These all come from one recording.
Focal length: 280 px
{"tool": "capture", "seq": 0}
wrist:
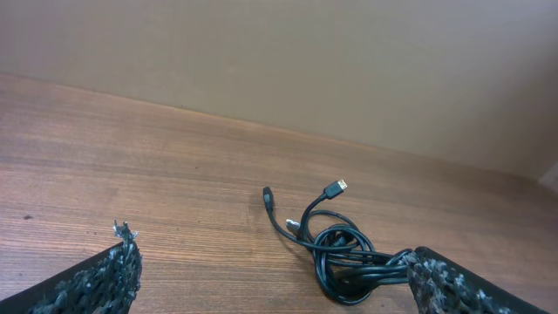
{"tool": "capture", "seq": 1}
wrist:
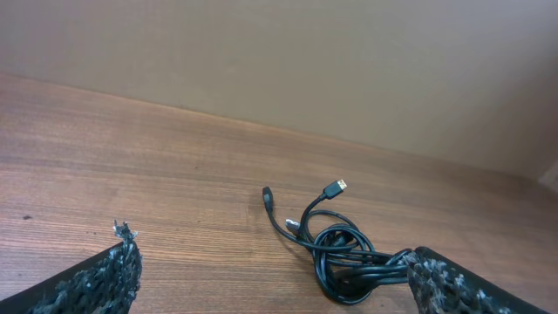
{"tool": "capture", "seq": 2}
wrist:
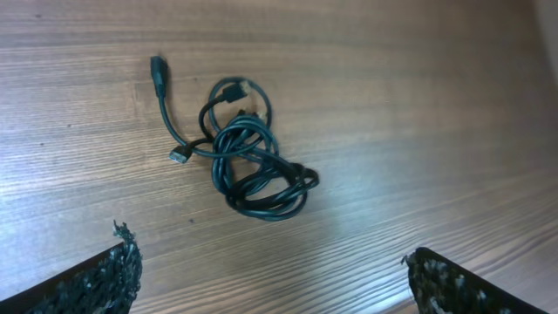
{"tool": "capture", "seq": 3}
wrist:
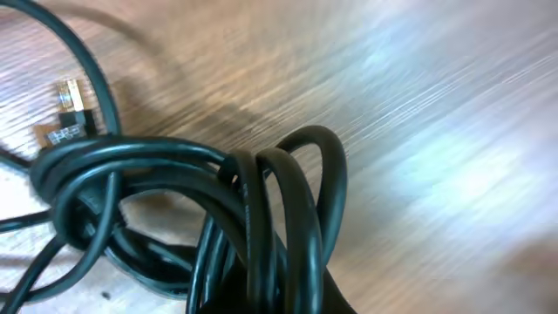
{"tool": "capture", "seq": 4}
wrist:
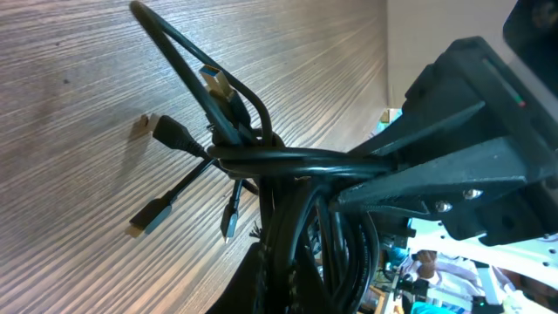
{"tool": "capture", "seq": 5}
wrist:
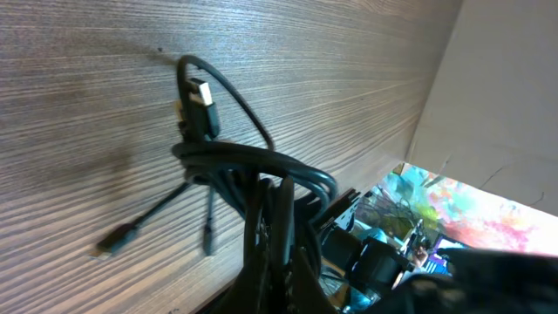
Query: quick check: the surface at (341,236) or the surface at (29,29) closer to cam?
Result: surface at (29,29)
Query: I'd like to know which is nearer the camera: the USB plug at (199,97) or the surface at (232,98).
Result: USB plug at (199,97)
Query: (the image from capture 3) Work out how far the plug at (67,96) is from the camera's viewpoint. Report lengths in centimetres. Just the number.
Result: 13.4
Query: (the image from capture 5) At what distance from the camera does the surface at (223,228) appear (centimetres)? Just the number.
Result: 31.9
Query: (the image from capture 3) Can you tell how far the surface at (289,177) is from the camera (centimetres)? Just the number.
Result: 7.5
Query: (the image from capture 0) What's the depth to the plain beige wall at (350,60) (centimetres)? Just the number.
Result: 59.1
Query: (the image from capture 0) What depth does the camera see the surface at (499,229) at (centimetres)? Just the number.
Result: 53.0
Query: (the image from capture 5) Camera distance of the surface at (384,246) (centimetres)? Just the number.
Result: 45.0
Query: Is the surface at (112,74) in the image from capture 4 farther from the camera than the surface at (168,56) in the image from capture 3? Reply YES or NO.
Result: YES
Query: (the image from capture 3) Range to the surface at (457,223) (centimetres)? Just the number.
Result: 22.4
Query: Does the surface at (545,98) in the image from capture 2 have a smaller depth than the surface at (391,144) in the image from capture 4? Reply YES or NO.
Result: NO
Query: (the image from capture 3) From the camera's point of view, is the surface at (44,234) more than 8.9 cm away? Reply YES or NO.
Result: YES
